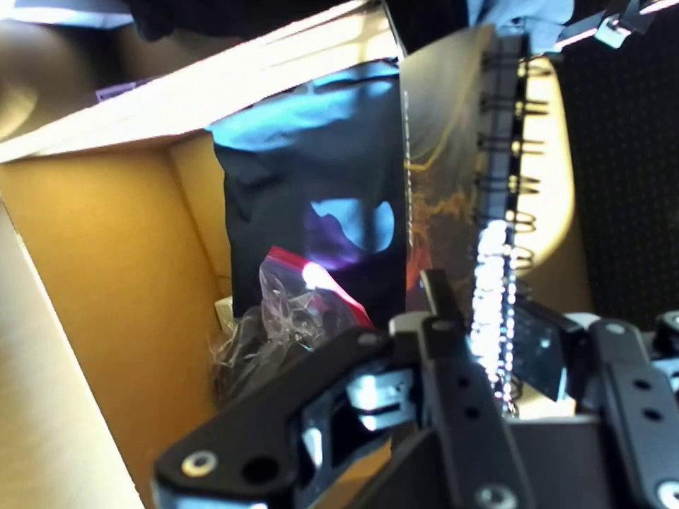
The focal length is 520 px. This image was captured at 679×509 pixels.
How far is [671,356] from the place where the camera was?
0.359 ft

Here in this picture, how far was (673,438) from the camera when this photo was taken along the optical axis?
76 millimetres

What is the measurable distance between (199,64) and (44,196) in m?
0.175

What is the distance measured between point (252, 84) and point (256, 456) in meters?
0.405

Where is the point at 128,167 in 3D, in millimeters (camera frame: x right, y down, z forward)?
(-213, -88, 539)

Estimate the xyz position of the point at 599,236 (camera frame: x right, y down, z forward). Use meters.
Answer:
(0.340, -0.024, 0.660)

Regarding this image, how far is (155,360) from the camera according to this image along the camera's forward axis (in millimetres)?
495

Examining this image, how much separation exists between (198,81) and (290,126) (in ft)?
0.607

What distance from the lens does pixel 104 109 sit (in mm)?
405

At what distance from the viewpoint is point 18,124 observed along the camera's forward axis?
18.44 inches

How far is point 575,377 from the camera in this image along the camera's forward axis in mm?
96

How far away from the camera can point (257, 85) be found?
45.4cm

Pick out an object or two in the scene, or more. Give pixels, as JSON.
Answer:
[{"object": "clear zip bag", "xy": [290, 305]}]

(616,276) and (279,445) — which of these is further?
(616,276)

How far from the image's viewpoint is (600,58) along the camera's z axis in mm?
603

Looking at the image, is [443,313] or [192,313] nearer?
[443,313]

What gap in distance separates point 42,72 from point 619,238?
681 mm

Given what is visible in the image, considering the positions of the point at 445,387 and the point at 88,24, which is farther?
the point at 88,24
